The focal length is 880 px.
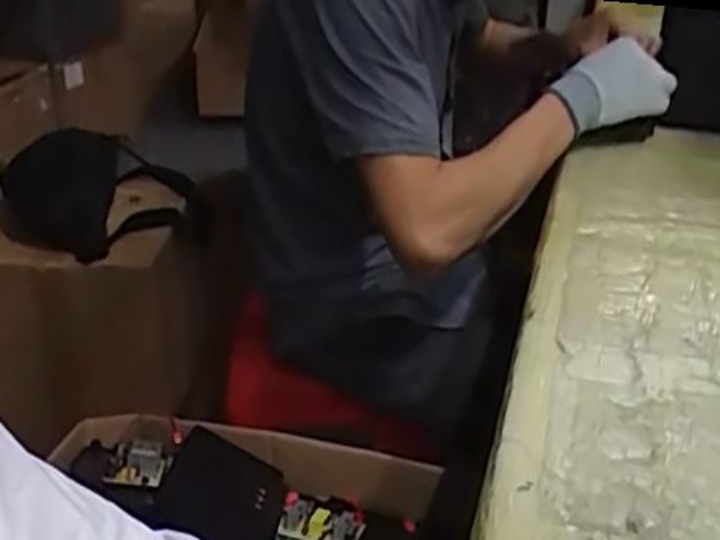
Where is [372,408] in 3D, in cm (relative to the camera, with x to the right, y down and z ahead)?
(1.7, 17.6, 112.5)

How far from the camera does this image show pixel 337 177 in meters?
0.926

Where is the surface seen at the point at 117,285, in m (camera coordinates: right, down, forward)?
(-0.338, 0.021, 1.248)

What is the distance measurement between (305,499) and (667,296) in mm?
532

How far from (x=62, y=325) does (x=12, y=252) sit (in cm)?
14.8

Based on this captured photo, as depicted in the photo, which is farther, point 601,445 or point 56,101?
point 56,101

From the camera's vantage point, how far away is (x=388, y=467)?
106.1cm

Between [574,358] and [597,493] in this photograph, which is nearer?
[597,493]

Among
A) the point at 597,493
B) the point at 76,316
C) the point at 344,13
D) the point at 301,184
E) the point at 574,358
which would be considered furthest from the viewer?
the point at 76,316

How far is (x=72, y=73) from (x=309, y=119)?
69.61 inches

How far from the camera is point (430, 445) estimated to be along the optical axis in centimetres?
111.4

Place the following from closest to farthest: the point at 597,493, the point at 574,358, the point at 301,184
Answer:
the point at 597,493
the point at 574,358
the point at 301,184

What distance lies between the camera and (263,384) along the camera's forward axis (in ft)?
3.975

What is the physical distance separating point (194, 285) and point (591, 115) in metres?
0.581

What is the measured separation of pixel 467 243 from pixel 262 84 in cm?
31.2

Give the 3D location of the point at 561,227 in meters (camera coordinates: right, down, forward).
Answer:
(0.193, -0.041, 0.843)

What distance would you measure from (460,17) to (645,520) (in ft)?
2.410

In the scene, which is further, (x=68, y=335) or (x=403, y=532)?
(x=68, y=335)

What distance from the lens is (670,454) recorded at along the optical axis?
0.563 m

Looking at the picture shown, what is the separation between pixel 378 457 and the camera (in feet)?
3.533

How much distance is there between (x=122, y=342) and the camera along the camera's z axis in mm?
1254

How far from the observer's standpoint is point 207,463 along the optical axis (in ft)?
3.620

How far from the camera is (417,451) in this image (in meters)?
1.115
